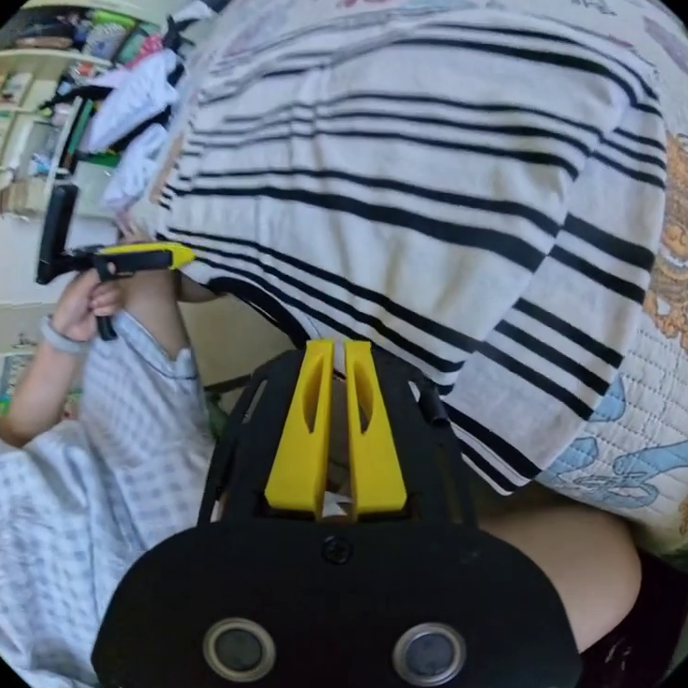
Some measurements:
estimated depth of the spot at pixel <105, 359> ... 27.2cm
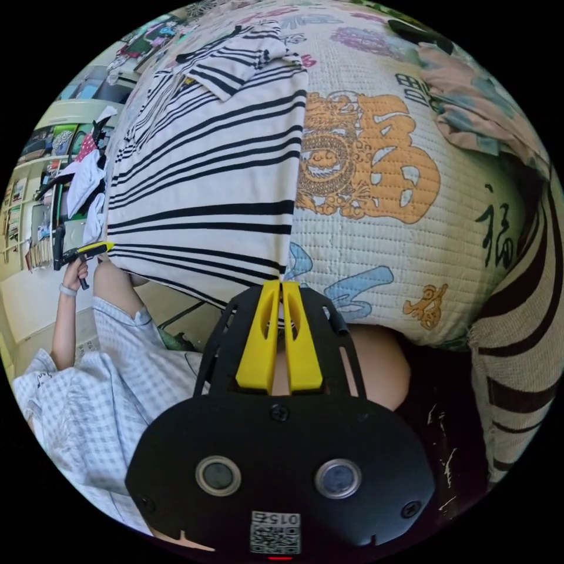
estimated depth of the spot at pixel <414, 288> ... 13.3cm
